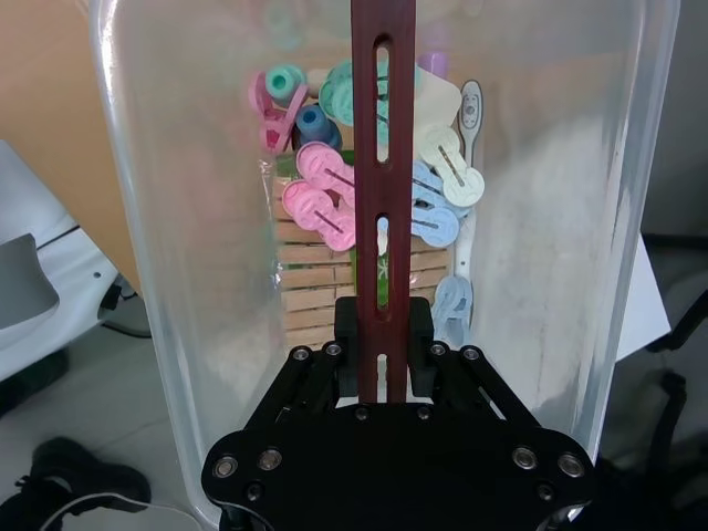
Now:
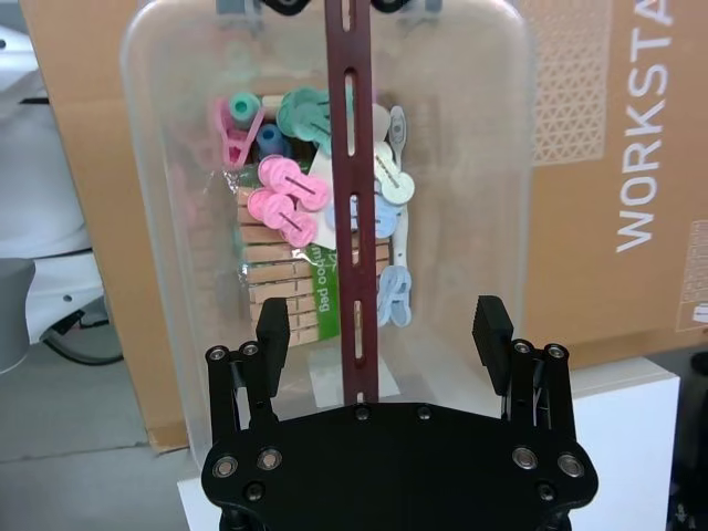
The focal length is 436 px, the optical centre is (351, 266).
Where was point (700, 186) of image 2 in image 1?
out of view
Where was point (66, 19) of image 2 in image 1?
out of view
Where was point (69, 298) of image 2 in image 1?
[98, 274]
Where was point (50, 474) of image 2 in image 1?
[170, 431]
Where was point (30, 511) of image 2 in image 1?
[171, 463]
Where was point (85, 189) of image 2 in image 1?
[30, 156]
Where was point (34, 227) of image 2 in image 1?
[33, 218]
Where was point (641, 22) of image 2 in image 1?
out of view
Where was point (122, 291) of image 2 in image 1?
[96, 227]
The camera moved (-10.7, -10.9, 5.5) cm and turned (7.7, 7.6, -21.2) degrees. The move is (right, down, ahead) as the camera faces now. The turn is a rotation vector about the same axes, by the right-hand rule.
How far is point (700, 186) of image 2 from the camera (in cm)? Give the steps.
Same point in image 1: out of view, so can't triangulate
Estimated depth ≈ 42.7 cm
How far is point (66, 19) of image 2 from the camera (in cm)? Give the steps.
Same point in image 1: out of view, so can't triangulate
Estimated depth ≈ 30.9 cm
